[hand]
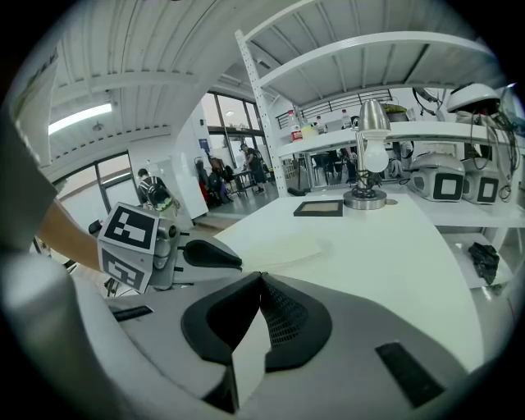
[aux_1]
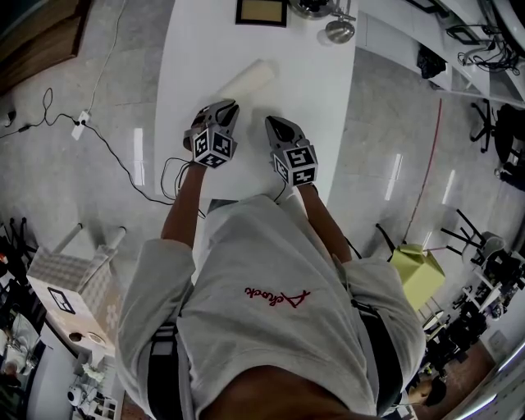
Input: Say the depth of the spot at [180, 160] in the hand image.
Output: I'd say 2.69 m.
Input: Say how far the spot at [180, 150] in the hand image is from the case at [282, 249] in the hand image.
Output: Roughly 3.82 m.
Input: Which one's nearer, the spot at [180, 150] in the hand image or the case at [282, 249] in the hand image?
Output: The case at [282, 249] in the hand image, it seems.
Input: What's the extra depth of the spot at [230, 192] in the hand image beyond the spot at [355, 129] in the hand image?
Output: By about 3.66 m.
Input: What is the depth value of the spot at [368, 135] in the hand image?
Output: It's roughly 0.15 m from the lens.
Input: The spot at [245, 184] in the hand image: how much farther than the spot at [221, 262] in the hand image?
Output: Something like 4.13 m.
